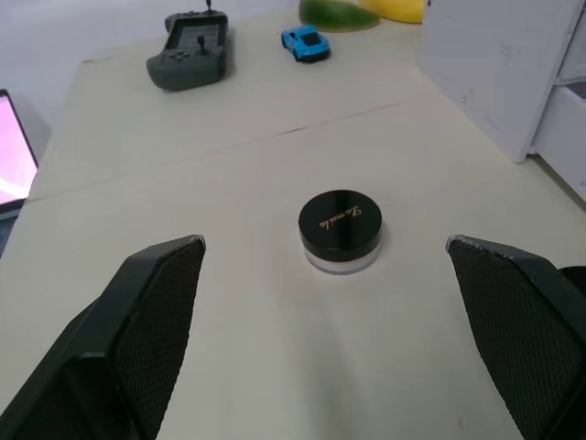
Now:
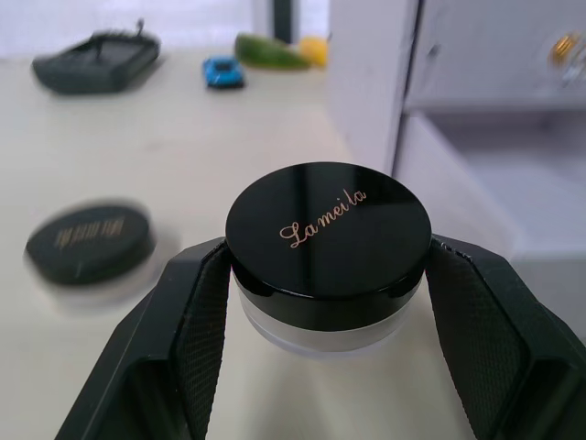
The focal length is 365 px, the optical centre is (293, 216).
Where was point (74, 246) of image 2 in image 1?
[335, 230]
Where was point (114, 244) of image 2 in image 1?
[362, 224]
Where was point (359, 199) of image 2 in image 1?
moved
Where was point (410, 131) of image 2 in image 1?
[557, 100]
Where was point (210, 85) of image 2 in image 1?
[298, 60]
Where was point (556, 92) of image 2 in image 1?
out of view
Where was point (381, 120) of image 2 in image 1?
[526, 92]
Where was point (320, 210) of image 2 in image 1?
moved
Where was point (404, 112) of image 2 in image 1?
[554, 86]
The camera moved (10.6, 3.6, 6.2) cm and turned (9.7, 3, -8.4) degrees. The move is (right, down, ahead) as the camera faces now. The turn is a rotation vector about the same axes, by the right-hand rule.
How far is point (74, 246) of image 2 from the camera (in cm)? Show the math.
Match in image 1: (335, 230)
Lens distortion: small
With the camera's turn undone = (335, 230) rotated by (-9.7, -3, 8.4) degrees = (309, 297)
Parallax in x = 309 - 74 = 235 px
Pixels from centre = 309 - 293 = 16 px
Depth = (focal length × move right - pixels from centre × move ahead) / parallax = (365 × 10.6 - 16 × 6.2) / 235 = (3869 - 99.2) / 235 = 3769.8 / 235 = 16.0 cm
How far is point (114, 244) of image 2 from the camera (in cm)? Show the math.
Match in image 1: (362, 224)
Lens distortion: small
With the camera's turn undone = (362, 224) rotated by (-9.7, -3, 8.4) degrees = (337, 295)
Parallax in x = 337 - 114 = 223 px
Pixels from centre = 337 - 293 = 44 px
Depth = (focal length × move right - pixels from centre × move ahead) / parallax = (365 × 10.6 - 44 × 6.2) / 223 = (3869 - 272.8) / 223 = 3596.2 / 223 = 16.1 cm
